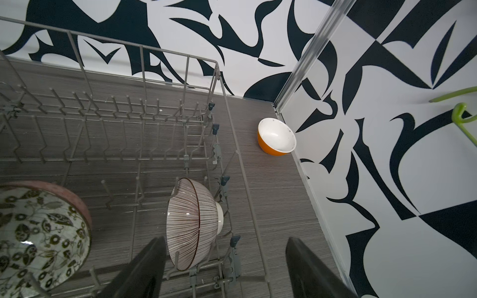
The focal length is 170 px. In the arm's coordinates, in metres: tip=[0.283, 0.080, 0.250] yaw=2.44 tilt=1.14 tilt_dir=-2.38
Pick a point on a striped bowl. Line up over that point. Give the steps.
Striped bowl: at (190, 221)
Spot straight below the gripper: (196, 274)
Offset right in the image ≈ -0.022 m
Offset up in the image ≈ 0.054 m
Image right, in the arm's axes = (cos(yaw), sin(yaw)) = (cos(2.44), sin(2.44)) = (-0.764, 0.645)
Image up, in the arm's axes = (-sin(yaw), cos(yaw)) = (-0.645, -0.764)
Move = offset right * image right + offset up * image up = -0.022 * (-0.764, 0.645) + 0.054 * (-0.645, -0.764) = (-0.018, -0.055) m
Goal = tip + move = (0.283, 0.080) + (-0.018, -0.055) = (0.265, 0.025) m
Distance to move = sqrt((-0.018)^2 + (-0.055)^2) = 0.058 m
Lined up before moving (within 0.02 m)? 0.058 >= 0.02, so no
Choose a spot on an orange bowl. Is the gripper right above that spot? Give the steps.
Orange bowl: at (276, 138)
Spot straight below the gripper: (196, 274)
Offset right in the image ≈ 0.197 m
Offset up in the image ≈ 0.322 m
Image right, in the arm's axes = (cos(yaw), sin(yaw)) = (cos(2.44), sin(2.44)) = (-0.764, 0.645)
Image up, in the arm's axes = (-sin(yaw), cos(yaw)) = (-0.645, -0.764)
Move = offset right * image right + offset up * image up = 0.197 * (-0.764, 0.645) + 0.322 * (-0.645, -0.764) = (-0.358, -0.119) m
Goal = tip + move = (0.283, 0.080) + (-0.358, -0.119) = (-0.075, -0.039) m
Distance to move = sqrt((-0.358)^2 + (-0.119)^2) = 0.377 m
Lined up (within 0.02 m)? 0.377 >= 0.02, so no
